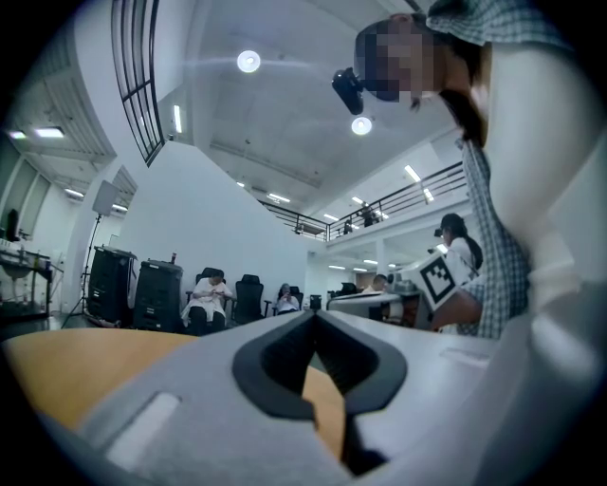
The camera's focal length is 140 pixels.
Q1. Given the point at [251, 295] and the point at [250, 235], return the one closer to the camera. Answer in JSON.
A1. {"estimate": "point at [251, 295]"}

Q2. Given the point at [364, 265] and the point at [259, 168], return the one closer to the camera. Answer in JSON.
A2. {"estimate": "point at [259, 168]"}

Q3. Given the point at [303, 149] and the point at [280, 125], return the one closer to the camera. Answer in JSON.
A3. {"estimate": "point at [280, 125]"}

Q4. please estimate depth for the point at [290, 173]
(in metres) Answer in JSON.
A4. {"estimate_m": 5.32}

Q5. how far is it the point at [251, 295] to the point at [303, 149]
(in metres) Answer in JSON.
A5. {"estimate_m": 4.61}

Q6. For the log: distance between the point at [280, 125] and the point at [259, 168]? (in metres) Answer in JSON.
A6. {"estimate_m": 1.98}

